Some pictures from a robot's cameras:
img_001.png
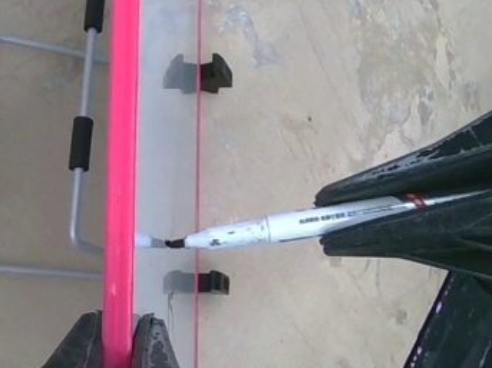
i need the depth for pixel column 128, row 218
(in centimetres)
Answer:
12 cm
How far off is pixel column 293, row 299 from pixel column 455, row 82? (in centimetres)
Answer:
28 cm
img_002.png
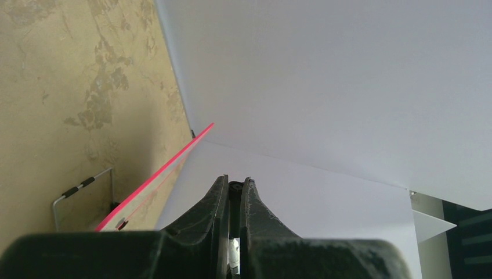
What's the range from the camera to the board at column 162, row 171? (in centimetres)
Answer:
41 cm
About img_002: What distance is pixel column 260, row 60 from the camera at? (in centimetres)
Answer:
66 cm
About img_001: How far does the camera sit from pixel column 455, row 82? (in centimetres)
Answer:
61 cm
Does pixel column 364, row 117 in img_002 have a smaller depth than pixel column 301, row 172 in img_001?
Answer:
no
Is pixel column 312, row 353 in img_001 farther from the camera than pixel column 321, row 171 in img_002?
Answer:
no
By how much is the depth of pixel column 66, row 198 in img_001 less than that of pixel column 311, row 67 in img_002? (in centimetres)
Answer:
24 cm
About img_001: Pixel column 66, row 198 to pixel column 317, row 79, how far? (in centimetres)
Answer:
24 cm
